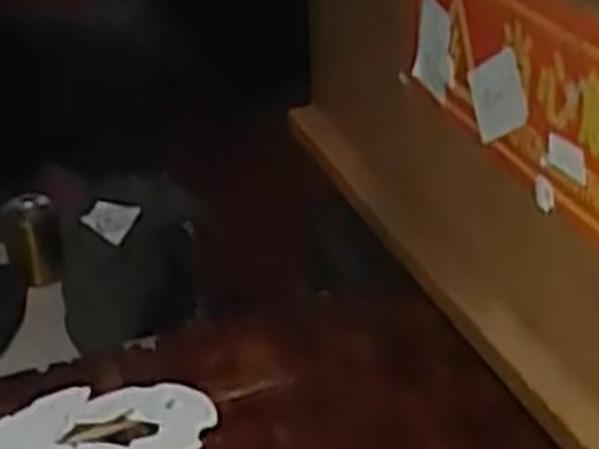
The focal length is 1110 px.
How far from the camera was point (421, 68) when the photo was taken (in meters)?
0.838

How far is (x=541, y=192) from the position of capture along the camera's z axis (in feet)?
2.286

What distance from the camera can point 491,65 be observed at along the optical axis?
721 millimetres

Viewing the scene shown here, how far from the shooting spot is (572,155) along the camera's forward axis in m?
0.664

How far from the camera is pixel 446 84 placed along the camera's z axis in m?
0.785

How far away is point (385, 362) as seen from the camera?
3.063ft

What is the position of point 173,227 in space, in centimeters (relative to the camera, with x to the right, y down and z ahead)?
(-13.5, 0.4, 117.6)

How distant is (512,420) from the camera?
0.834 meters

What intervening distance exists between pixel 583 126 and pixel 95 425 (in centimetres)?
44.6

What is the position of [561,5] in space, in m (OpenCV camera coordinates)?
(0.146, -0.122, 0.644)

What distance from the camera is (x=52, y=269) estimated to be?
1.330 metres

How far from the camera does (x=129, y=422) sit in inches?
34.11

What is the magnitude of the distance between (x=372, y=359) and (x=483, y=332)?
0.543 feet

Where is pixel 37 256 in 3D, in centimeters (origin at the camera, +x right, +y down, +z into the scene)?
(-31.8, 3.9, 132.6)
